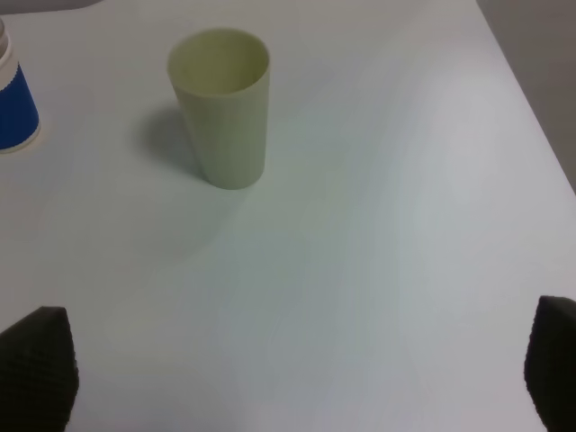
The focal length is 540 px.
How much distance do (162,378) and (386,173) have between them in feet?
0.781

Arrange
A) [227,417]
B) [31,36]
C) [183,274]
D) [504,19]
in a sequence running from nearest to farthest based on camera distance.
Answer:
[227,417], [183,274], [31,36], [504,19]

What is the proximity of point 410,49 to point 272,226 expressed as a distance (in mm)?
260

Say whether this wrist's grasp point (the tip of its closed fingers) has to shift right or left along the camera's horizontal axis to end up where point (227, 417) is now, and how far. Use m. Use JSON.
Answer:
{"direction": "left", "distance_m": 0.040}

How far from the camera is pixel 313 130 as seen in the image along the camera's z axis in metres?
0.484

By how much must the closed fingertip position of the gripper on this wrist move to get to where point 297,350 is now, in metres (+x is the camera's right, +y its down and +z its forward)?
(0.003, 0.056, 0.238)

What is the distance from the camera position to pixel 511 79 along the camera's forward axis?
0.521 m

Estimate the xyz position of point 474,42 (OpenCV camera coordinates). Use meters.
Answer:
(0.192, -0.179, 0.557)

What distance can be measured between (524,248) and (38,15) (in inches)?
21.37

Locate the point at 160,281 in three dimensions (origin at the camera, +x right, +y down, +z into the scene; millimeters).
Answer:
(-90, 45, 392)

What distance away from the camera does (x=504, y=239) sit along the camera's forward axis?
409 mm

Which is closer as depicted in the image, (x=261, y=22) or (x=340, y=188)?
(x=340, y=188)

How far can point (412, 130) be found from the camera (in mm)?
481

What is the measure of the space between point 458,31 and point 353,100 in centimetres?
15.6

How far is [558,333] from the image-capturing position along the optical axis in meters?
0.108

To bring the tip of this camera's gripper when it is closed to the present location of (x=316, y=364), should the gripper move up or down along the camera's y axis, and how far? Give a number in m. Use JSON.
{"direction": "down", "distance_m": 0.064}

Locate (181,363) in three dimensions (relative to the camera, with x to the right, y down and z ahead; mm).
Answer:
(-68, 94, 354)

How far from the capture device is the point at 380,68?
535mm

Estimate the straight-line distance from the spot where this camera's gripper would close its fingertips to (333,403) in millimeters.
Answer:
234

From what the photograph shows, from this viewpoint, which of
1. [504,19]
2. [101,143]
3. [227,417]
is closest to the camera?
[227,417]

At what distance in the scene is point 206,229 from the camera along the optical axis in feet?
1.377

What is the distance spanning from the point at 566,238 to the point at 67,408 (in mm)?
389

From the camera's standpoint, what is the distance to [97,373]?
351 mm

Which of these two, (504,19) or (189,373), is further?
(504,19)

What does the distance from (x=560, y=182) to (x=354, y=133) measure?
17.2 cm

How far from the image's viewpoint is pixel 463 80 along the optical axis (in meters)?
0.522

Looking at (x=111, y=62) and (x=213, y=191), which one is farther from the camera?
(x=111, y=62)
